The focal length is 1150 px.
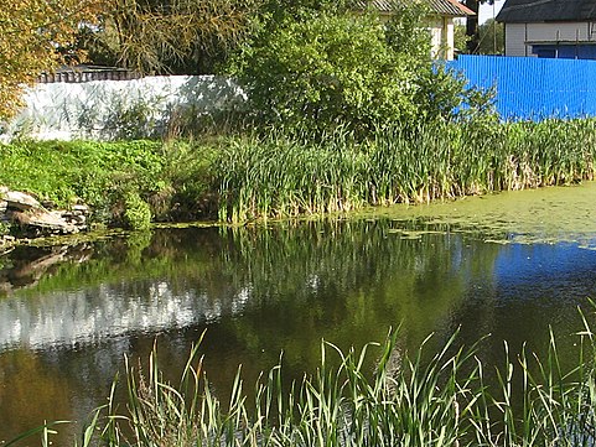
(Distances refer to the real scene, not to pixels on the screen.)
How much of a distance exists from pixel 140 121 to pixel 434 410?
56.4 feet

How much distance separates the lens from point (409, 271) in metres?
15.7

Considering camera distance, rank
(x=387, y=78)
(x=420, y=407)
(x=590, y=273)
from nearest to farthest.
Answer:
(x=420, y=407) → (x=590, y=273) → (x=387, y=78)

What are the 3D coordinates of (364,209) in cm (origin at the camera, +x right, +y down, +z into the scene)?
(125, -24, 2170)

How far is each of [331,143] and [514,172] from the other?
4.27m

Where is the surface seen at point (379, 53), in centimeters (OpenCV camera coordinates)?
(159, -330, 2299)

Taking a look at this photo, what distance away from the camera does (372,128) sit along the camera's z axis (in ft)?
75.7

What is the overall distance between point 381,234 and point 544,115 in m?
10.8

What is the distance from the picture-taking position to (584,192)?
23.5m

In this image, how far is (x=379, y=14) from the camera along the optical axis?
27.5 m

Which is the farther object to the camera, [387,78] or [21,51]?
[387,78]

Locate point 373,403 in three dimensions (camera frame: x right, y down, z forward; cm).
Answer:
(42, 99, 629)

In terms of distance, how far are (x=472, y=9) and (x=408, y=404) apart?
4737 centimetres

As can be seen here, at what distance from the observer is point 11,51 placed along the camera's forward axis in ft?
59.2

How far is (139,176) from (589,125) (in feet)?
33.9

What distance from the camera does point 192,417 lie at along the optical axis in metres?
6.37

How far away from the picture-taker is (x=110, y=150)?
21.6 m

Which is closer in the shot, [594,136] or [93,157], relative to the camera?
[93,157]

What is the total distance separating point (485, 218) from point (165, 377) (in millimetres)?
11235

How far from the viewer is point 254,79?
915 inches

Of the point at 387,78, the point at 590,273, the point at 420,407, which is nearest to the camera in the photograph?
the point at 420,407

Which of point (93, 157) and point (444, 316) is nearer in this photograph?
point (444, 316)

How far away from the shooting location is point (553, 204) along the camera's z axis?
2164cm
